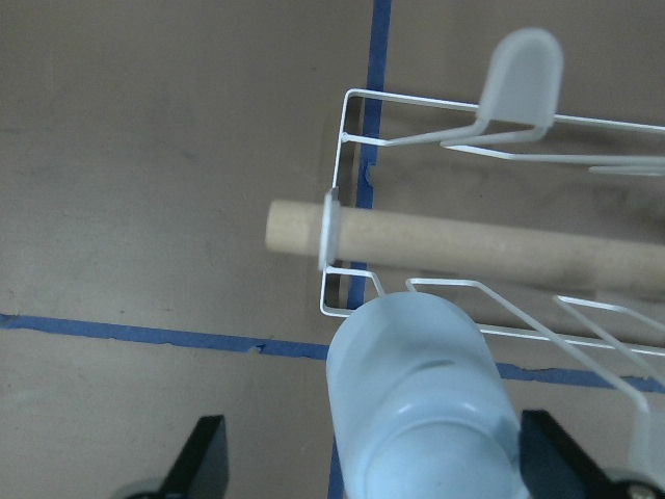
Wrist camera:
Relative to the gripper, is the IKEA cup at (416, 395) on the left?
No
